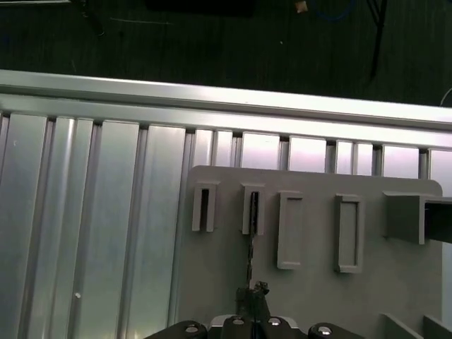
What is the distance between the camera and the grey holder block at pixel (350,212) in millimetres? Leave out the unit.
215
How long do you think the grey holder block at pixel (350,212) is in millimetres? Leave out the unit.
59
